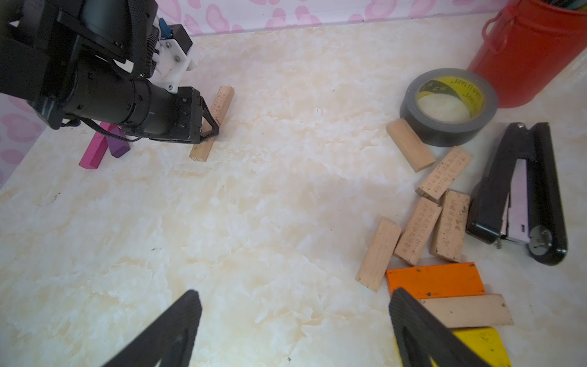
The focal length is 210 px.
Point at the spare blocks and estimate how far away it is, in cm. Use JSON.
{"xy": [416, 228], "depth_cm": 24.2}
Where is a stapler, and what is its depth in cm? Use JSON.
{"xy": [520, 190], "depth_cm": 22.6}
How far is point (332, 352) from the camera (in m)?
0.222
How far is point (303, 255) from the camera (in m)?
0.266
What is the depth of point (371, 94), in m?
0.345
